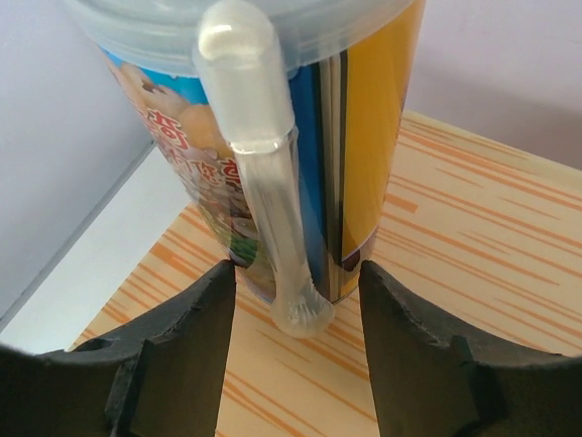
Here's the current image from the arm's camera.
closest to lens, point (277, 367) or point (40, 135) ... point (277, 367)
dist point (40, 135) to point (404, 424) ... 65.1 cm
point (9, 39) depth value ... 50.3 cm
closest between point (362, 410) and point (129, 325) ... point (129, 325)
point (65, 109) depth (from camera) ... 59.7 cm
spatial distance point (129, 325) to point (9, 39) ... 57.8 cm
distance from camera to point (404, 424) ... 8.6 cm
